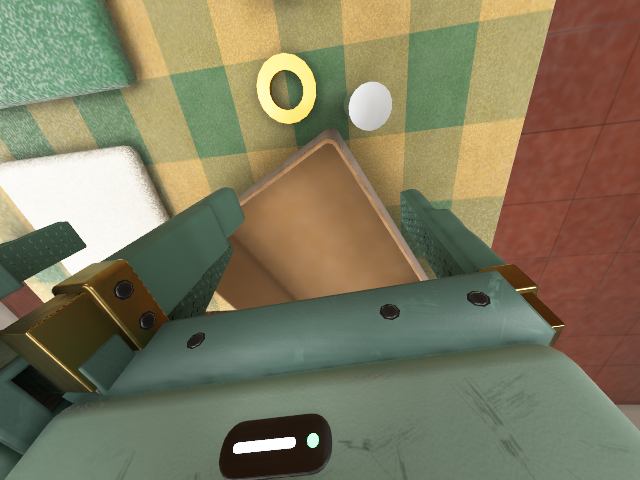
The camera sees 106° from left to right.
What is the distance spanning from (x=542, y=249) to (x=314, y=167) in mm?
1519

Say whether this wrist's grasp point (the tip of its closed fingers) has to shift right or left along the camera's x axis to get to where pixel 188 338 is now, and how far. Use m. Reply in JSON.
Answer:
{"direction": "left", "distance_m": 0.030}

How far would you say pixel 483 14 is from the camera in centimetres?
28.1

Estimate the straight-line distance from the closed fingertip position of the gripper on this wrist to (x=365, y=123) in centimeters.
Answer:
9.3

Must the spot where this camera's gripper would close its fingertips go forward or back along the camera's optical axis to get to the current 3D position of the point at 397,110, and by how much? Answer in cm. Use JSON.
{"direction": "forward", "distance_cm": 18.3}

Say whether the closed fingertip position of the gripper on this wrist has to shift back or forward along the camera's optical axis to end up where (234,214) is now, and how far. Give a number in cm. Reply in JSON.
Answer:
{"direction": "back", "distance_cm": 2.9}

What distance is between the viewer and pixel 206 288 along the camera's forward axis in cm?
12.2

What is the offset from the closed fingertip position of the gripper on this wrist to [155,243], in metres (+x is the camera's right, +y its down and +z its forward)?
(-0.045, 0.012, -0.079)

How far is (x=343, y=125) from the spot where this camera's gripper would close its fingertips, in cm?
25.3

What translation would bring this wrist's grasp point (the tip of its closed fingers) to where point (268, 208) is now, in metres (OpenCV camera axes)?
(-0.084, -0.044, 0.265)

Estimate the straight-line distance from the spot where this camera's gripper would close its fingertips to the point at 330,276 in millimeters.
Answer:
342

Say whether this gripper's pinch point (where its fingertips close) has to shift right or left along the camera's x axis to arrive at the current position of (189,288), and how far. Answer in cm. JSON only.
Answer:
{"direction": "left", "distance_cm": 4.0}

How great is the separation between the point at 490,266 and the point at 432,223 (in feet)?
0.11

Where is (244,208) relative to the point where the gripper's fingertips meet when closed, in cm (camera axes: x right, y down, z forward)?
(-12.7, -4.4, 26.8)

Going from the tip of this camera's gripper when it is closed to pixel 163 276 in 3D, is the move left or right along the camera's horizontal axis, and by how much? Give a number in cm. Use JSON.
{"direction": "left", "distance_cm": 4.3}

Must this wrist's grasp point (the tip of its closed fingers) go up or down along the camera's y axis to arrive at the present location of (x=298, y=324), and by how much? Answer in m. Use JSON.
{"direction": "down", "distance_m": 0.032}

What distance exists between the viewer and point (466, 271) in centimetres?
8.1

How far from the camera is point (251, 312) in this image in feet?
0.22

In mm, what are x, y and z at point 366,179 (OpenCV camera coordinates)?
(68, -89, 352)

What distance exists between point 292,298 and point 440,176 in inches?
14.09
